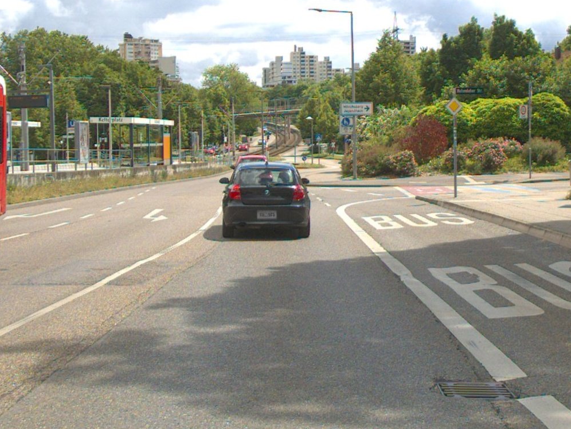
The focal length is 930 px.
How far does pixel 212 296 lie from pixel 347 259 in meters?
3.92

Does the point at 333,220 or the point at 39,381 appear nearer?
the point at 39,381

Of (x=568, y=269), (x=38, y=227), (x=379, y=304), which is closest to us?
(x=379, y=304)

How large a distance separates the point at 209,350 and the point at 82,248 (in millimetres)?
8464

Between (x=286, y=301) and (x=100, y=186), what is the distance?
91.3 feet

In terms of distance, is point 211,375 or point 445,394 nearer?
point 445,394

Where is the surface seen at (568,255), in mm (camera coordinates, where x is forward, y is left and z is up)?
(13295, -4090, -571)

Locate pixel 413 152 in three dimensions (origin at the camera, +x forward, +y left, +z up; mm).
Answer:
(45580, -6351, 2917)

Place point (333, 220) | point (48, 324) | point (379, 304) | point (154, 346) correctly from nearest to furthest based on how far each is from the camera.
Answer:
point (154, 346) → point (48, 324) → point (379, 304) → point (333, 220)

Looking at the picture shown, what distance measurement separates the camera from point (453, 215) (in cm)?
2214

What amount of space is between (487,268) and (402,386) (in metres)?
6.34

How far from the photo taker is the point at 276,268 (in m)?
13.0

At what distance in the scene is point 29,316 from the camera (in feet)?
29.7

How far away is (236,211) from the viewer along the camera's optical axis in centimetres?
1705

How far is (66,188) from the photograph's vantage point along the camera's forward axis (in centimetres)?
3463

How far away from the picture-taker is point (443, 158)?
46937mm

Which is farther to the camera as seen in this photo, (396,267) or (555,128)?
(555,128)

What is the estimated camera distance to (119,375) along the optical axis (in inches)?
262

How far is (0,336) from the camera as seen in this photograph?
26.5 ft

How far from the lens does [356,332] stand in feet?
27.7

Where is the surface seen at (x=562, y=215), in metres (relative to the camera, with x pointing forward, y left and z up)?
(18.33, -5.54, -0.02)

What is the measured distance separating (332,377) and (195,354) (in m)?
1.31

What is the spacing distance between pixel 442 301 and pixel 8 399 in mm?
5191
